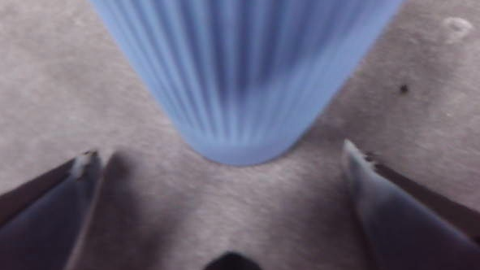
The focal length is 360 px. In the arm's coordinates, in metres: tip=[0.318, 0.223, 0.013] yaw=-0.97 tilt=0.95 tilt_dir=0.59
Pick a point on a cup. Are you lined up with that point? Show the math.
Cup: pixel (244, 42)
Spot straight below the gripper: (226, 160)
Error right in the image ≈ 0.001 m
Error up in the image ≈ -0.018 m, after correcting for the viewing angle (in raw pixels, the point is above the landing spot)
Image right, in the arm's axes = (cos(yaw), sin(yaw)) = (cos(-0.97), sin(-0.97)) = (0.565, -0.825)
Image up, in the arm's axes = (-sin(yaw), cos(yaw)) = (0.825, 0.565)
Move = error right * image right + error up * image up = 0.001 * (0.565, -0.825) + (-0.018) * (0.825, 0.565) = (-0.014, -0.011) m
New position = tip + move = (0.318, 0.223) + (-0.014, -0.011) = (0.304, 0.212) m
Distance to move = sqrt((-0.014)^2 + (-0.011)^2) = 0.018 m
Lined up (within 0.02 m)? 0.018 < 0.02, so yes
